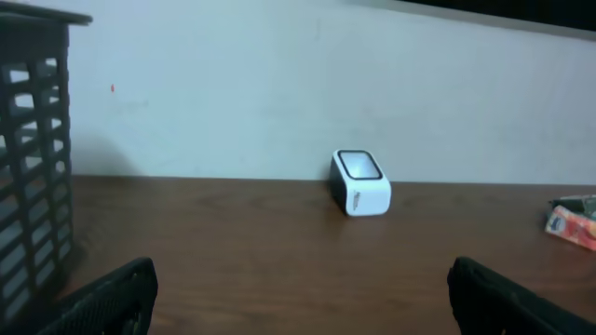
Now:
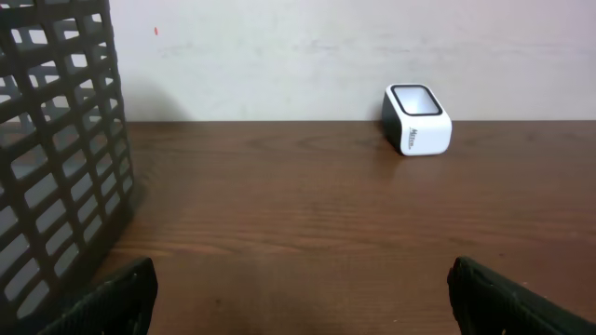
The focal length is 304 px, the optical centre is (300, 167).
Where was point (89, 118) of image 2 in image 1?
[31, 186]
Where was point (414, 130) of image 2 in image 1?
[358, 193]
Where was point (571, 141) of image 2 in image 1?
[490, 203]
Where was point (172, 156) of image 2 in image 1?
[117, 215]
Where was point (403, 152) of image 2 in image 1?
[348, 213]
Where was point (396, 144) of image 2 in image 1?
[342, 205]
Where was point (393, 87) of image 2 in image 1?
[339, 152]
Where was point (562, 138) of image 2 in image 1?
[482, 200]
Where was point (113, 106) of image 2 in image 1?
[58, 171]
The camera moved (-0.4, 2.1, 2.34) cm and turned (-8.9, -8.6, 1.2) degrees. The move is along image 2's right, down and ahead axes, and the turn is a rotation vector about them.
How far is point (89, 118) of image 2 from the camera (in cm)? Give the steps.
Match in image 1: (31, 186)
Lens distortion: small
Corrected for the turn = (31, 186) rotated by (8.9, 8.6, -1.2) degrees = (103, 144)
Shift in y = 144 - 118 = 26 px
Pixels from centre = 144 - 167 = -23 px
Depth = (focal length * move down - pixels from centre * move ahead) / shift = (304 * 2.1 - (-23) * 2.34) / 26 = (638.4 - (-53.82)) / 26 = 692.22 / 26 = 26.6 cm
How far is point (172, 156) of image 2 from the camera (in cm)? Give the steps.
Match in image 1: (117, 215)
Lens distortion: small
Corrected for the turn = (117, 215) rotated by (8.9, 8.6, -1.2) degrees = (177, 169)
Shift in y = 169 - 156 = 13 px
Pixels from centre = 169 - 167 = 2 px
Depth = (focal length * move down - pixels from centre * move ahead) / shift = (304 * 2.1 - 2 * 2.34) / 13 = (638.4 - 4.68) / 13 = 633.72 / 13 = 48.7 cm
